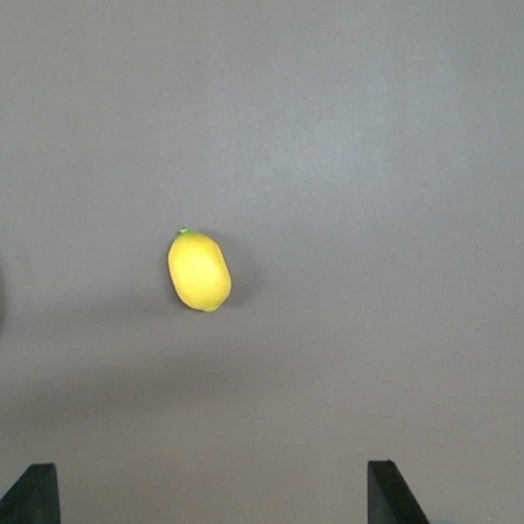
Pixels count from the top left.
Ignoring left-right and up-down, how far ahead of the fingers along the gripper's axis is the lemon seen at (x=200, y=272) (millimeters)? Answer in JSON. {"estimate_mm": 382}
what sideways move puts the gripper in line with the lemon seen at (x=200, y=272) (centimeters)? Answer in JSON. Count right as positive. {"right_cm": -3.6}
